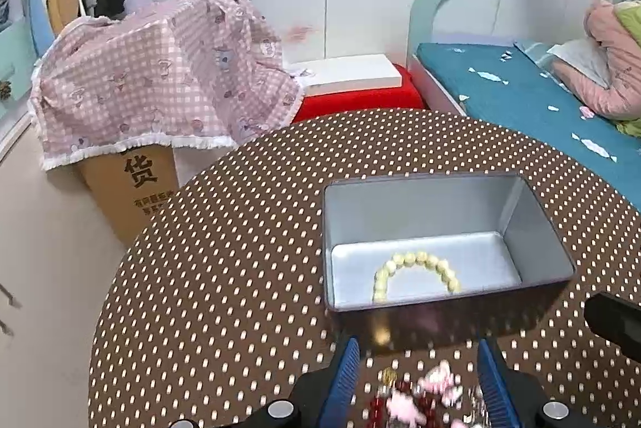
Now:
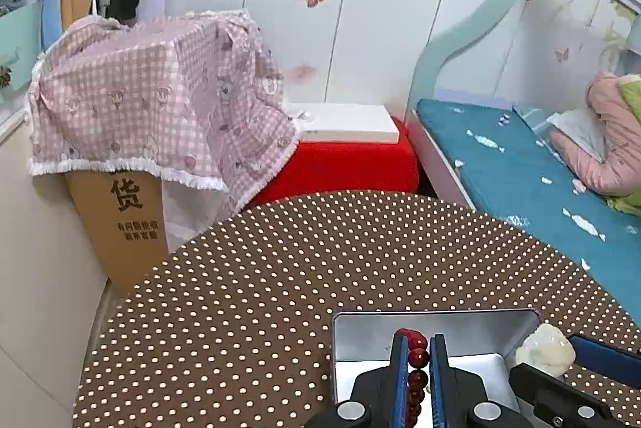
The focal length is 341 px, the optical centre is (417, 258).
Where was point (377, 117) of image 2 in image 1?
[378, 65]
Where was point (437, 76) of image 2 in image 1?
[433, 20]
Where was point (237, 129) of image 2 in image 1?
[242, 94]
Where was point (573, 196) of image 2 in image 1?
[581, 121]
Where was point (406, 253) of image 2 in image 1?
[403, 155]
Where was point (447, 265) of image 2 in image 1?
[443, 162]
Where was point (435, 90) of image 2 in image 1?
[433, 34]
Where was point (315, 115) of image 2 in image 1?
[317, 71]
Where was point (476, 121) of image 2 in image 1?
[478, 59]
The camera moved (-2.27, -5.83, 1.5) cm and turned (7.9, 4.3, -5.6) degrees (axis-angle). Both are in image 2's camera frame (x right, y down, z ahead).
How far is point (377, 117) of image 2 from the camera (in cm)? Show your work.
In image 1: (378, 65)
Lens distortion: too large to triangulate
Depth by eye ≈ 132.4 cm
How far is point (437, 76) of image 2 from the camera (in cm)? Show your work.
In image 1: (433, 20)
Lens distortion: too large to triangulate
Depth by eye ≈ 139.1 cm
